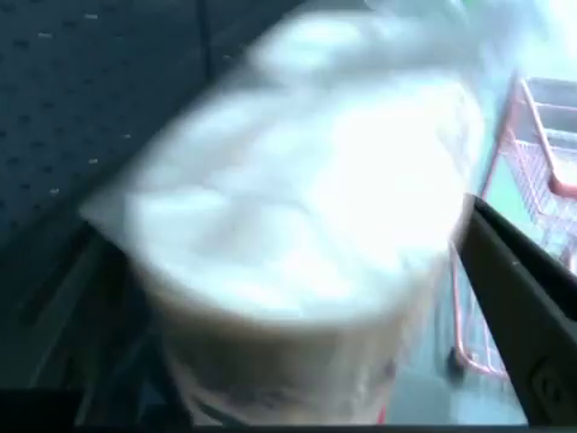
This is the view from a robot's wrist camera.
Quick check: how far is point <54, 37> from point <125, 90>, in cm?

That's roughly 9 centimeters.

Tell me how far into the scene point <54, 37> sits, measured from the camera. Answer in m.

Approximately 0.33 meters.

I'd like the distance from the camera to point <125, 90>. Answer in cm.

Looks like 41 centimeters.

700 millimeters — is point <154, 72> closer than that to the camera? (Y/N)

Y.

